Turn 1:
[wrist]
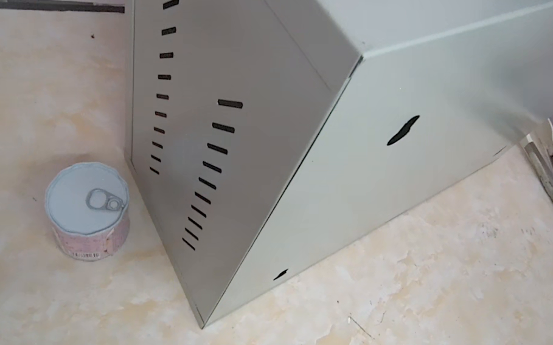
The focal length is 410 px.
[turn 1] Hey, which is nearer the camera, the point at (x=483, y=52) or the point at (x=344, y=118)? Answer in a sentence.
The nearer one is the point at (x=344, y=118).

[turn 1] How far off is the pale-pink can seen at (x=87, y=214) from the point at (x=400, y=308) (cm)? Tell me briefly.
About 36.2 centimetres.

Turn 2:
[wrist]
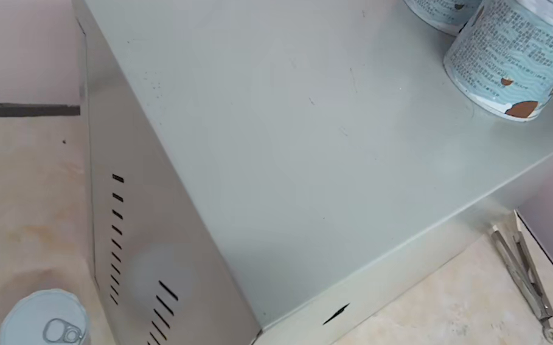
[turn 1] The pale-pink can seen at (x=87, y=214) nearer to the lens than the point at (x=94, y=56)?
Yes

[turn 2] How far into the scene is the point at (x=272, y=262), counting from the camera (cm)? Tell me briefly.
Maybe 15.6 centimetres.

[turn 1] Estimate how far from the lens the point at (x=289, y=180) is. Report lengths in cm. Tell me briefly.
Somewhere near 19.1 centimetres.

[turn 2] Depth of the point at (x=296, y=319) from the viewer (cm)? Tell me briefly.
Somewhere near 16.2 centimetres.

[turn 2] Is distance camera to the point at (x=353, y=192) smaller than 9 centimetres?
No

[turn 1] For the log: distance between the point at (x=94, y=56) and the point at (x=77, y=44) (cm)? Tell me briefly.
roughly 3.1 centimetres

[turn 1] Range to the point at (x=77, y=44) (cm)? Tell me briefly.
Looks like 54.0 centimetres.

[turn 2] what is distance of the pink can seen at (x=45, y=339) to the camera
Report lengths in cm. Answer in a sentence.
It's roughly 37.1 centimetres from the lens.

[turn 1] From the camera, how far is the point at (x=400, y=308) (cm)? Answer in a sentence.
It's about 49.3 centimetres away.

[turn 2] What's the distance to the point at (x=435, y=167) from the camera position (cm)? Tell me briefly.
Close to 22.4 centimetres.

